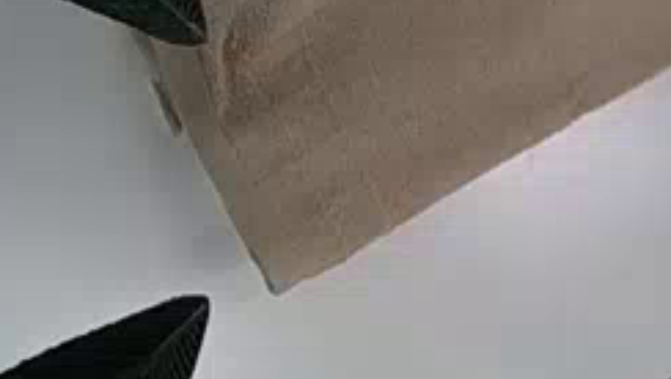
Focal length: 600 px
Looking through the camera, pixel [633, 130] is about 42.4 centimetres away.
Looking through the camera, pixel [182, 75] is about 25.9 centimetres away.
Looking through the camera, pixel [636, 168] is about 44.6 centimetres away.
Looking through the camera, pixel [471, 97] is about 33.0 centimetres away.
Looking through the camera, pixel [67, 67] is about 25.9 centimetres away.
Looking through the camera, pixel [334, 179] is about 30.9 centimetres away.
